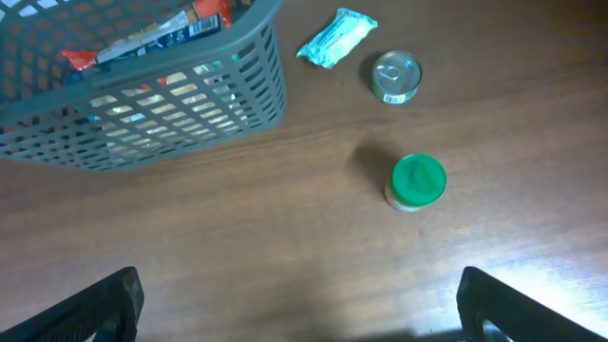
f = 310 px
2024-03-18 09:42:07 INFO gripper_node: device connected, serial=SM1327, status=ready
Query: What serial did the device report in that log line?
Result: The device reported serial SM1327.
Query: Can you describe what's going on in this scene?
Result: A gripper's dark jaws show at the bottom corners of a view over a brown, wood-like surface. A grey-blue plastic basket holding some packaged items sits at the upper left. To its right are a small teal and white packet, a small silvery round container and a small container with a green top.
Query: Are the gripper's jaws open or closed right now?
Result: The gripper is open, with a wide gap between its two dark jaws.
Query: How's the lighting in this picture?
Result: Fairly dim, with some glare on the tabletop.
Query: Need the closer of the teal packet at 337,37 and the green-lidded jar at 418,180 to the camera.
Result: The green-lidded jar.
